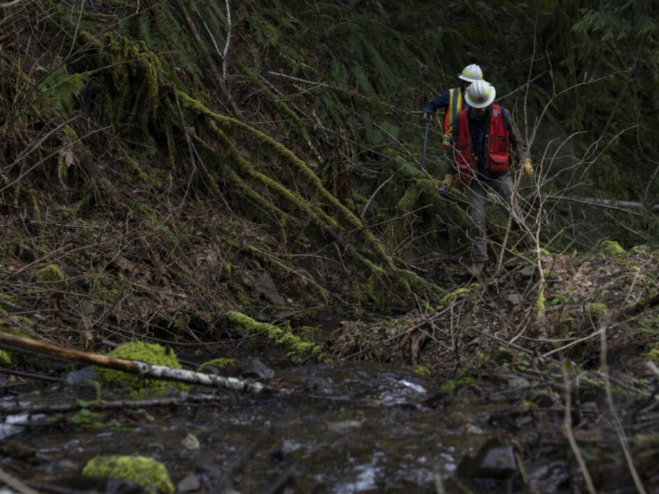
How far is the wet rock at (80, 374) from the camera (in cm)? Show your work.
Endpoints: (64, 381), (95, 372)
Real size ~ 22.2 cm
Size in pixels = sqrt((95 - 64)**2 + (381 - 372)**2) = 32 px
Focal length ~ 590 px
Depth = focal length * real size / size in pixels = 590 * 22.2 / 32 = 409.3 cm
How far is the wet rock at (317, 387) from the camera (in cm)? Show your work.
Endpoints: (304, 386), (333, 390)
Real size ~ 20.4 cm
Size in pixels = sqrt((333 - 304)**2 + (390 - 386)**2) = 29 px
Depth = focal length * real size / size in pixels = 590 * 20.4 / 29 = 415.0 cm
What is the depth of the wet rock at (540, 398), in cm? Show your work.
Endpoints: (527, 401), (554, 401)
Real size ~ 14.8 cm
Size in pixels = 554 - 527 = 27 px
Depth = focal length * real size / size in pixels = 590 * 14.8 / 27 = 323.4 cm
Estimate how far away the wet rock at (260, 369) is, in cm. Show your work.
Endpoints: (243, 365), (274, 373)
Real size ~ 24.9 cm
Size in pixels = sqrt((274 - 243)**2 + (373 - 365)**2) = 32 px
Depth = focal length * real size / size in pixels = 590 * 24.9 / 32 = 459.1 cm
